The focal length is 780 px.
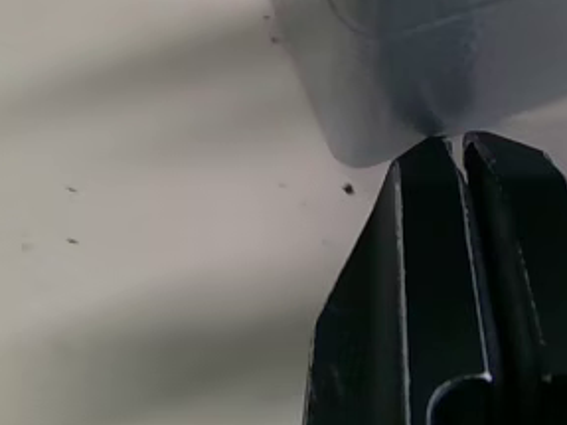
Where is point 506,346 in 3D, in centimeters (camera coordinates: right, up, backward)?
(1.9, -1.1, -6.4)

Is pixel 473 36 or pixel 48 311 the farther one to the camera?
pixel 48 311

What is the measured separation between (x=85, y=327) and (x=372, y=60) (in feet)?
0.18

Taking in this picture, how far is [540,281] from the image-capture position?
2.55 inches

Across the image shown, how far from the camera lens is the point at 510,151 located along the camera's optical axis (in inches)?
3.32

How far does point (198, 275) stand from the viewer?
0.10 meters

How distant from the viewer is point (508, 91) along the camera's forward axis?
92 millimetres

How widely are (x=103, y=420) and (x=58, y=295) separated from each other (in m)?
0.02

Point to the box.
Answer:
(560, 42)

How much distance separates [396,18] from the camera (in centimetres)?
6.6

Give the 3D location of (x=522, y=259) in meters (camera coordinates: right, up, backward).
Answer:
(0.021, -0.004, -0.067)

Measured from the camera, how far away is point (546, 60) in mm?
85

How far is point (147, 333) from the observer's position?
10.3 cm

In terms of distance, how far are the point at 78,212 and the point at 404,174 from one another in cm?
4.7

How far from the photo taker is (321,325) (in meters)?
0.07

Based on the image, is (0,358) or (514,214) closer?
(514,214)
